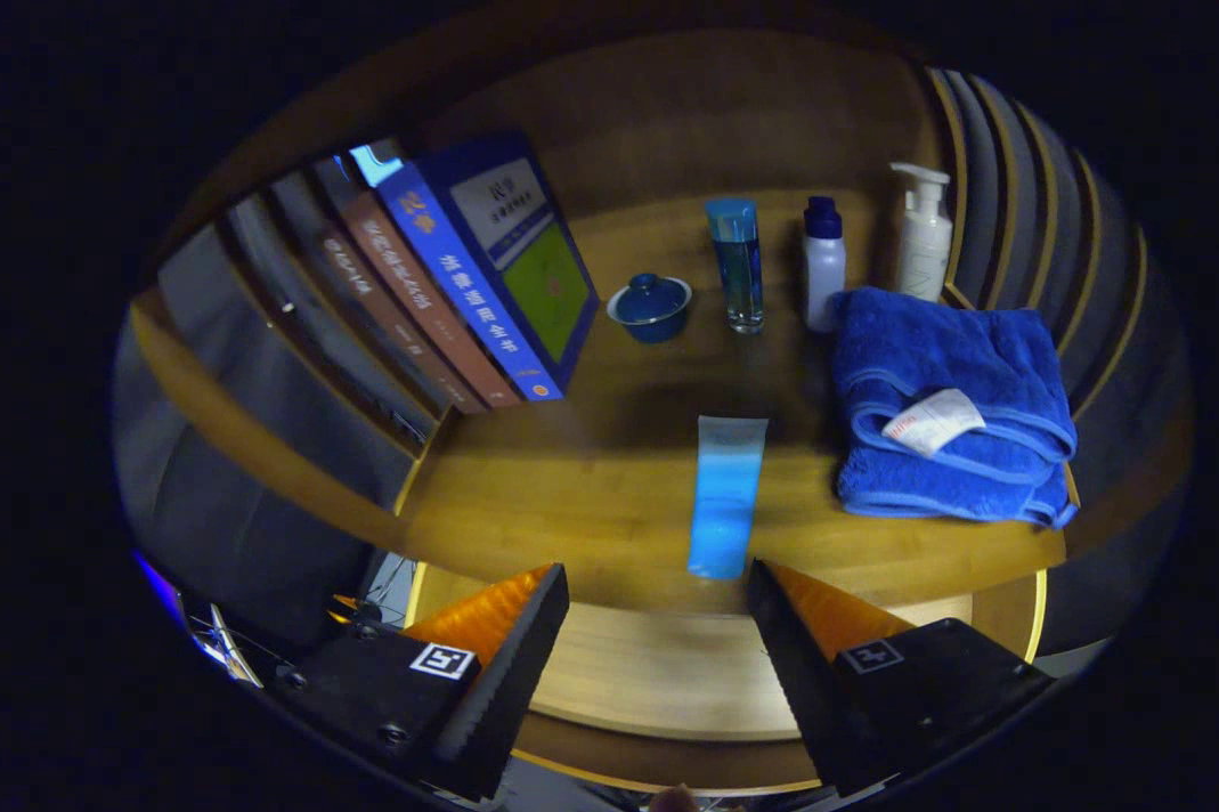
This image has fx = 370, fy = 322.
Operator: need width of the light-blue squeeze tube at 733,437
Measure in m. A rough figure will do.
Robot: 0.04m.
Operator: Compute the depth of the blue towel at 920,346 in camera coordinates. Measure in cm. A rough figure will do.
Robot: 18cm.
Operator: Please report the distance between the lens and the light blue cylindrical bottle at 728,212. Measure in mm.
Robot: 225mm.
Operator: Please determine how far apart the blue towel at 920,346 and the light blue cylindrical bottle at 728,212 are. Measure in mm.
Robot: 168mm.
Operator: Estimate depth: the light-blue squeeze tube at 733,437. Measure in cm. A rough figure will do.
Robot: 27cm.
